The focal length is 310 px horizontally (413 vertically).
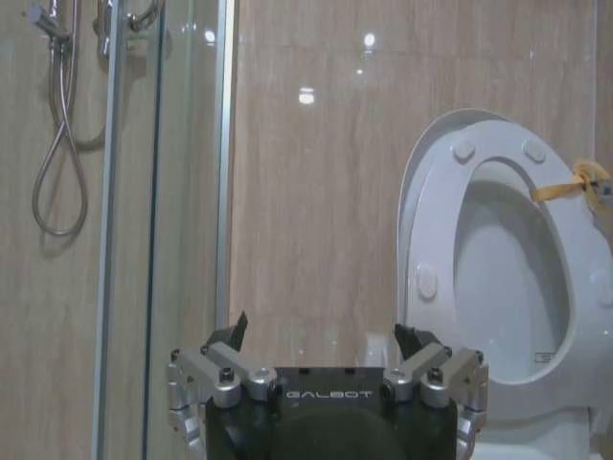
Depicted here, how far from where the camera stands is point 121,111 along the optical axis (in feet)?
1.443

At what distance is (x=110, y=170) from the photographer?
40.0 cm

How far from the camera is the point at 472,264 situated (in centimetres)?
62.4

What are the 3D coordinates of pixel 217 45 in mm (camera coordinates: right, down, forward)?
(-246, -389, 854)

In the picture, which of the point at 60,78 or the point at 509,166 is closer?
the point at 509,166

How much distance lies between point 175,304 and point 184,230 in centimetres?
11.4

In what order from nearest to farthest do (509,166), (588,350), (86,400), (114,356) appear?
(114,356), (588,350), (509,166), (86,400)

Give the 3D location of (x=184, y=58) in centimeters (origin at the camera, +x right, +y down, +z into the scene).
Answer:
(-24.7, -26.4, 62.4)

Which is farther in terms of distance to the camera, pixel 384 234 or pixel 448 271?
pixel 384 234

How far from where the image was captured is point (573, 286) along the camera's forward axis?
1.770ft

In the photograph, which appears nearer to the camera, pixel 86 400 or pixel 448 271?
pixel 448 271

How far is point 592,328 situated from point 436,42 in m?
0.696

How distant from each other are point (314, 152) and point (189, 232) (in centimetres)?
39.1

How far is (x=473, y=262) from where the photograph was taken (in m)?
0.624

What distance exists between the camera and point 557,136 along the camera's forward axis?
0.910m

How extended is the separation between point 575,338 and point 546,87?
673 millimetres

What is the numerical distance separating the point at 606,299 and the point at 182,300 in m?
0.801

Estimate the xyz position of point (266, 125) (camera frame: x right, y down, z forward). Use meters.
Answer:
(-0.118, -0.235, 0.897)

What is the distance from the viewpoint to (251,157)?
88.6cm

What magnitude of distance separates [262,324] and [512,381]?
0.568 meters

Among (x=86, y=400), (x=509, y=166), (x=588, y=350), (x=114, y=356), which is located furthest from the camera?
(x=86, y=400)

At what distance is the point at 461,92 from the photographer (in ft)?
3.019

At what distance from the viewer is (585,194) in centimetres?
57.5
